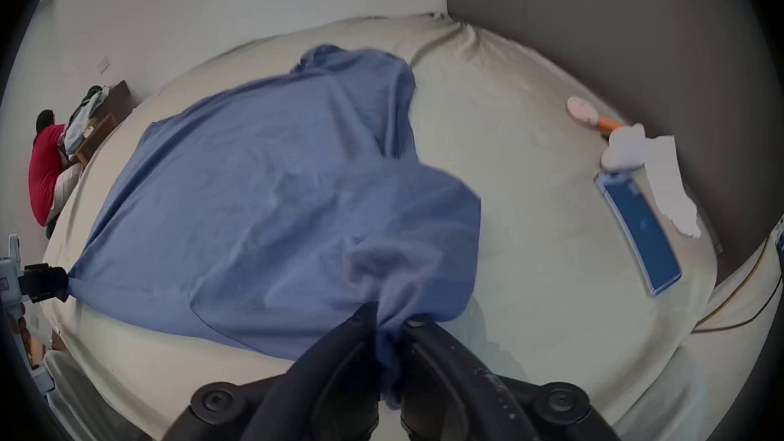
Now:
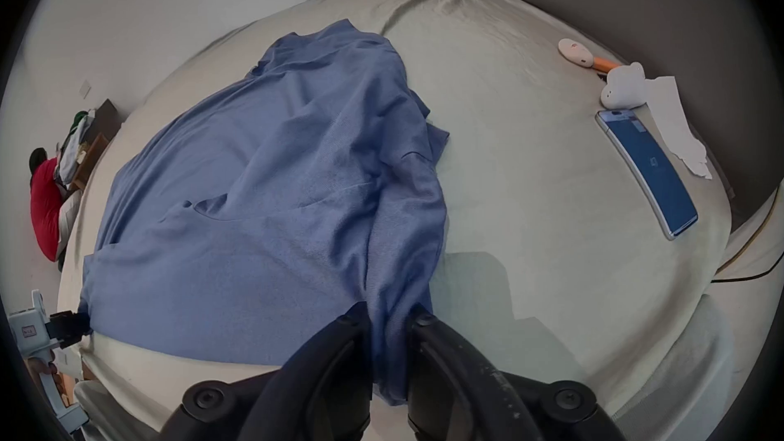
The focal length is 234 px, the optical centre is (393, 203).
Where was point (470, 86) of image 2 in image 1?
[481, 139]
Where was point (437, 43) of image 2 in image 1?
[454, 91]
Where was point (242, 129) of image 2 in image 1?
[257, 145]
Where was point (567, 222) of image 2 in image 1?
[557, 278]
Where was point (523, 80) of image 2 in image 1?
[531, 137]
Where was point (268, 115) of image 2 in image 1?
[286, 137]
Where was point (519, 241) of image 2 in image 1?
[512, 293]
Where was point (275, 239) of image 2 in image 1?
[283, 263]
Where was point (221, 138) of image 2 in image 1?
[236, 150]
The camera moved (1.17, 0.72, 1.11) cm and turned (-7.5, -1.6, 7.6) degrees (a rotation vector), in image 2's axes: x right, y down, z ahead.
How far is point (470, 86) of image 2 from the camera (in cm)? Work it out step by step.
In image 1: (481, 139)
Lens distortion: too large to triangulate
Depth by eye ≈ 21.1 cm
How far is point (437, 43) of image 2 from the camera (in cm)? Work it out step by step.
In image 1: (454, 91)
Lens distortion: too large to triangulate
Depth by eye ≈ 27.4 cm
